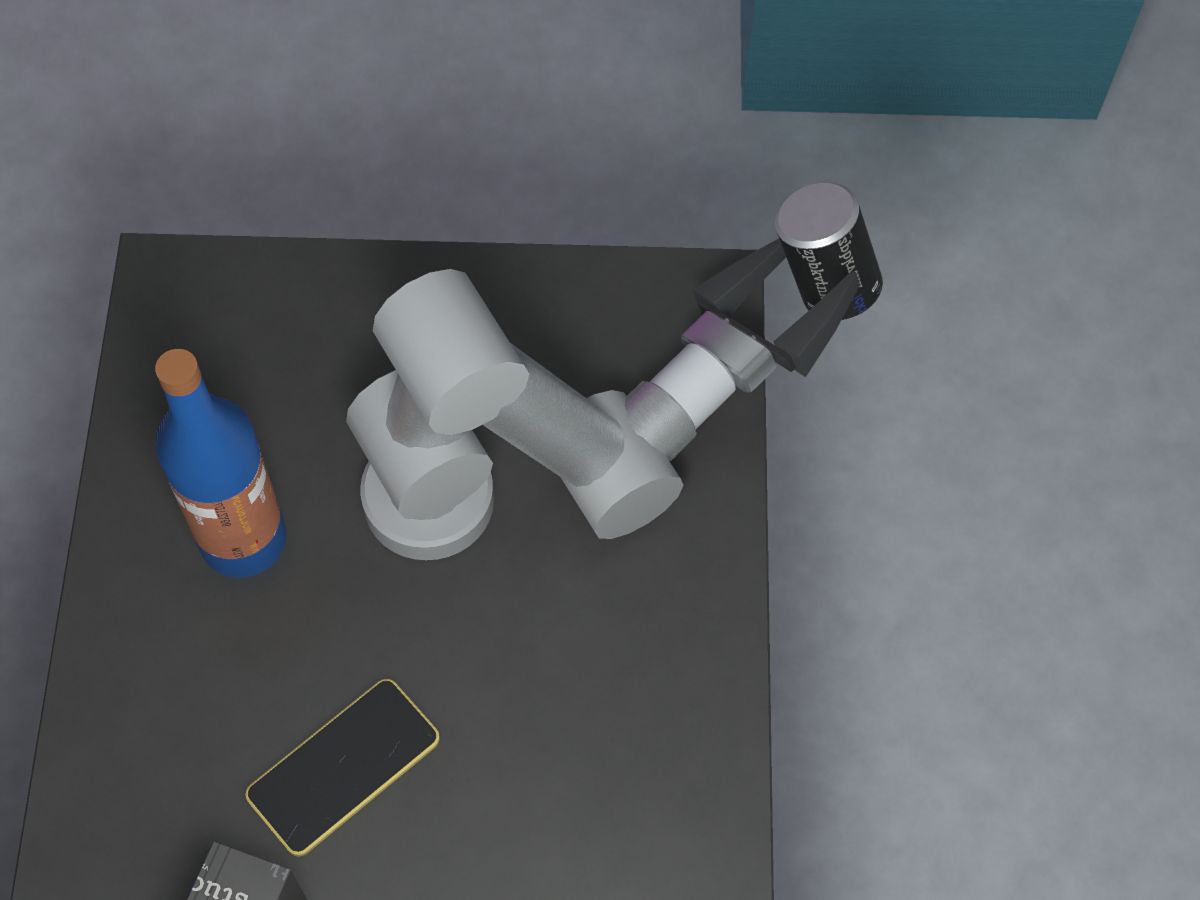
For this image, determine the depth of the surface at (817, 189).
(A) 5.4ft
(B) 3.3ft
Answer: A
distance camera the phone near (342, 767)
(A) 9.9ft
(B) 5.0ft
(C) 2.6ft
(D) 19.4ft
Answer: B
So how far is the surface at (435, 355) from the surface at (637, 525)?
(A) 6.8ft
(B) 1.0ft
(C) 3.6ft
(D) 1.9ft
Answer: B
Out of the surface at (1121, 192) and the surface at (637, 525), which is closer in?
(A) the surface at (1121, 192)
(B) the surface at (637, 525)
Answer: B
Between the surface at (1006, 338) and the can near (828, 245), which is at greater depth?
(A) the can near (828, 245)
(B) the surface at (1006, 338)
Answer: B
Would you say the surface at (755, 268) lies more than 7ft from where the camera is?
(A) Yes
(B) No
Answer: B
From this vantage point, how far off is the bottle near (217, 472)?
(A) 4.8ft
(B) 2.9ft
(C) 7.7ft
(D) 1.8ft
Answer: A
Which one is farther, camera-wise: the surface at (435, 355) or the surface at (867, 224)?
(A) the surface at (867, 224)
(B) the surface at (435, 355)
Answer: A
